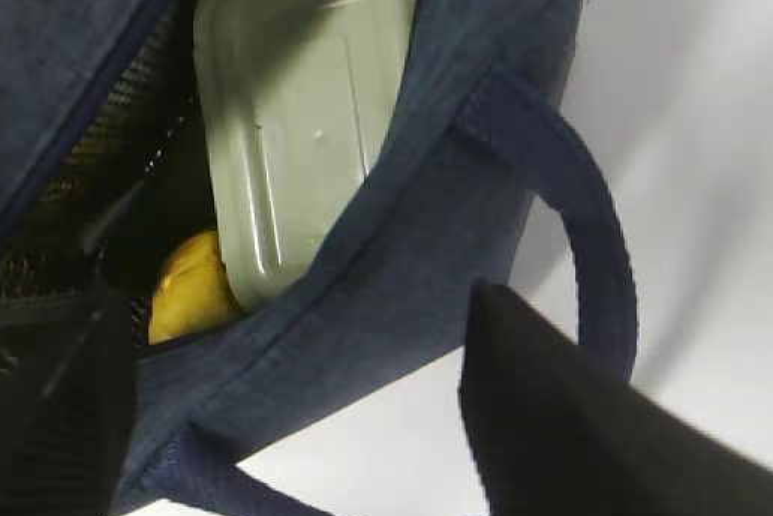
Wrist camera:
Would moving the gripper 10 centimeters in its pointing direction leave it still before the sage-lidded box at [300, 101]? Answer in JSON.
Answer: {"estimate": true}
